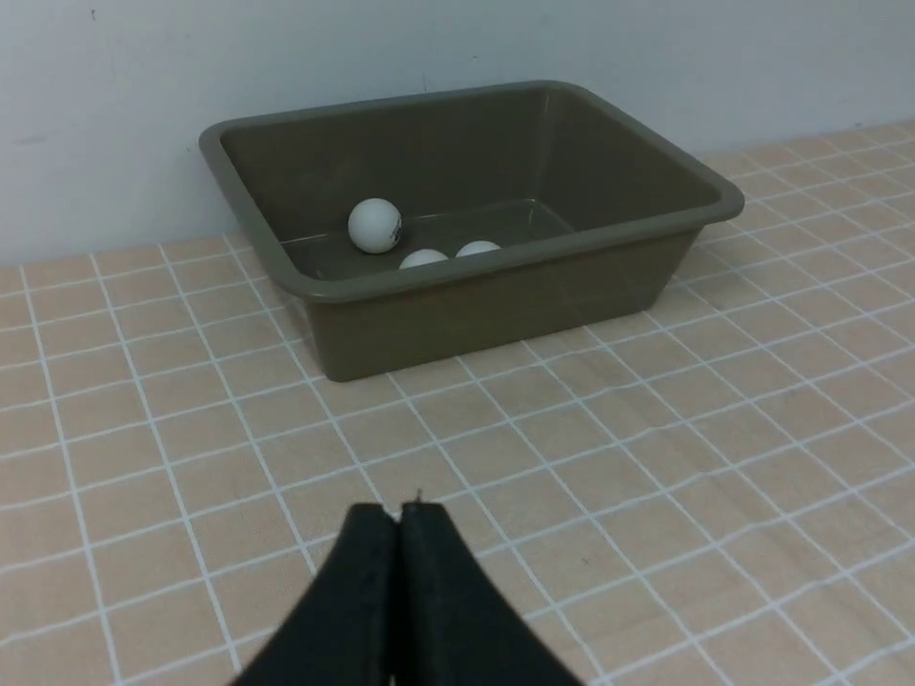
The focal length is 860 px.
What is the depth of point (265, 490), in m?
0.453
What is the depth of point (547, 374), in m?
0.538
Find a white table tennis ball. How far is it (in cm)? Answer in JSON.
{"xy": [373, 225], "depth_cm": 61.4}
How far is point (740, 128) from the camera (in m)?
0.795
